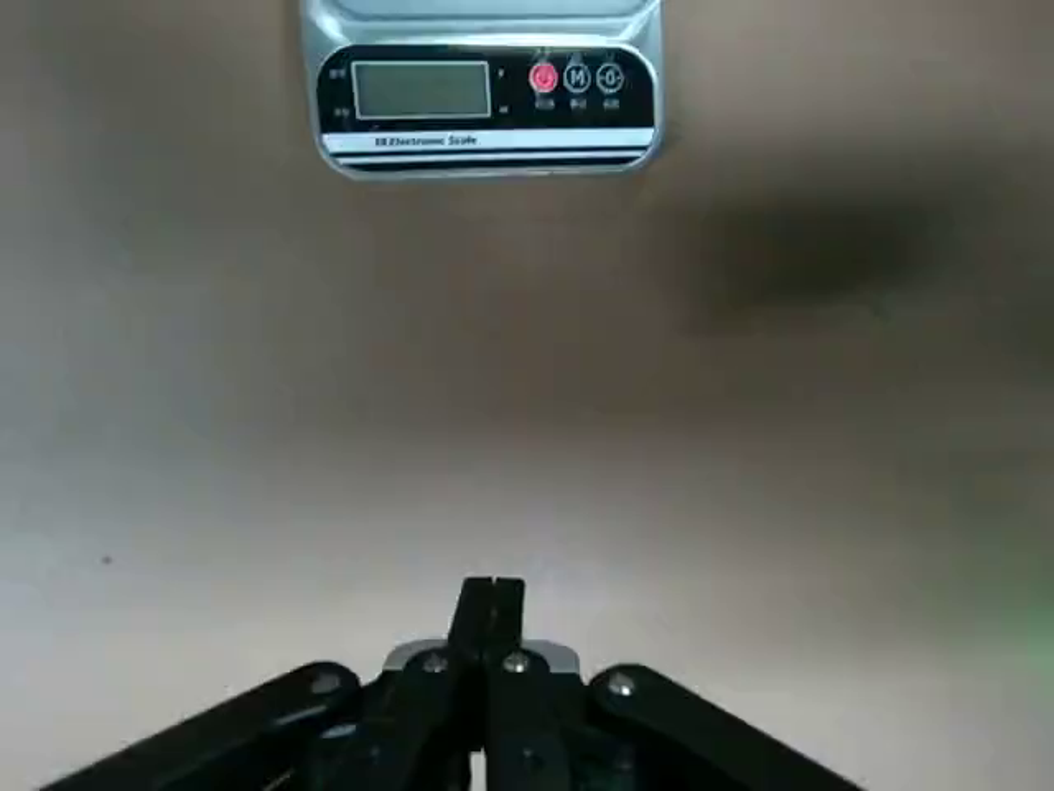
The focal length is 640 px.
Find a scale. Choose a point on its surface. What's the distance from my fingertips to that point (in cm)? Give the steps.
Where the fingertips would meet: pixel (496, 612), depth ≈ 15.6 cm
Scale: pixel (430, 89), depth ≈ 26.1 cm
Forward = object depth - fingertip depth = 26.1 - 15.6 = 10.5 cm
Right of the fingertips ≈ -3.2 cm
Down from the fingertips ≈ -18.0 cm
Distance = √(forward² + right² + down²) = √(10.5² + (-3.2)² + (-18.0)²) = 21.1 cm
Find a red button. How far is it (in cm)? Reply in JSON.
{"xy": [544, 74], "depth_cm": 26.8}
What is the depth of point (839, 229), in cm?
32.6
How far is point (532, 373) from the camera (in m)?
0.31
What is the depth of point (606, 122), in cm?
27.6
